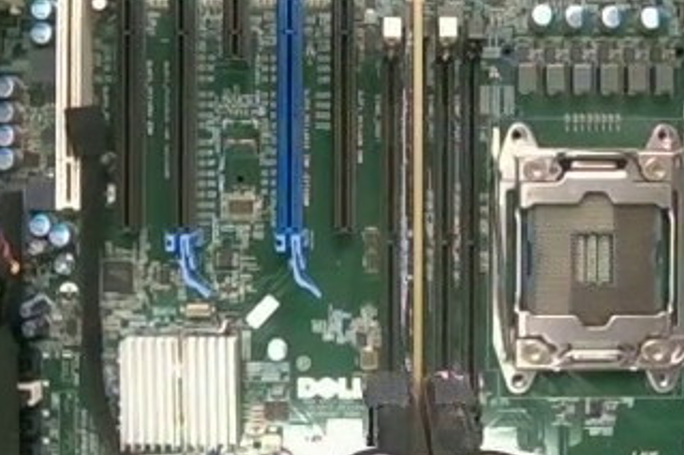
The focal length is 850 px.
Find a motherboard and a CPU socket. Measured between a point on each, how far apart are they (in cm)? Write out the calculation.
Motherboard: at (573, 260), depth ≈ 32.2 cm
CPU socket: at (592, 222), depth ≈ 32.2 cm
Offset across the image ≈ 1.6 cm
Depth offset = 32.2 - 32.2 = 0.0 cm
Straight-line distance = sqrt(offset across the image^2 + depth offset^2) = sqrt(1.6^2 + 0.0^2) = 1.6 cm
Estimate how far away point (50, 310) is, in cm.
32.5
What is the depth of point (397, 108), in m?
0.325
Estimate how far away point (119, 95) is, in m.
0.319
